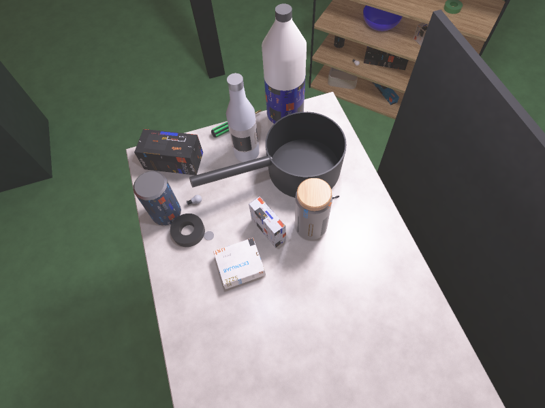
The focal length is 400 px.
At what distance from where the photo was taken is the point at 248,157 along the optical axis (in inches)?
36.15

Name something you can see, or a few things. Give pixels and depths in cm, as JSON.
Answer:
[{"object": "pot", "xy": [293, 154], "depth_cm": 93.5}, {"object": "bottle", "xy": [283, 66], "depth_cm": 77.2}, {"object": "can", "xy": [157, 197], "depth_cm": 76.1}]

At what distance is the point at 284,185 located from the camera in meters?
0.855

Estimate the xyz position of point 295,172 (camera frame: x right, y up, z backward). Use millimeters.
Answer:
(52, 72, -911)

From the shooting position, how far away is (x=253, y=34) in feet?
8.170

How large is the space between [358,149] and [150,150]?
1.559ft

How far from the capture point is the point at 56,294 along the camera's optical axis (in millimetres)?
1741

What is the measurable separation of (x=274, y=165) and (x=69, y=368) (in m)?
1.345

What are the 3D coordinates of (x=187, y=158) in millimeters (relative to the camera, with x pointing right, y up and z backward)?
(-185, 98, -864)

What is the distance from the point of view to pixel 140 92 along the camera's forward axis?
2294 millimetres

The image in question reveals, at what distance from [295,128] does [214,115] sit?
136.1 cm

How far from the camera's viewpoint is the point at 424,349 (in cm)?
72.4

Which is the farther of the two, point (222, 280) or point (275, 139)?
point (275, 139)

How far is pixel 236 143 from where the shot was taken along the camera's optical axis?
878 mm

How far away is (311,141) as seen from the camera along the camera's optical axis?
95.0cm

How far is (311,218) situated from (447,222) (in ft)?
1.892

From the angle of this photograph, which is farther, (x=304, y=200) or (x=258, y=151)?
(x=258, y=151)

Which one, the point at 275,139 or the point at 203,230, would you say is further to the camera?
the point at 275,139
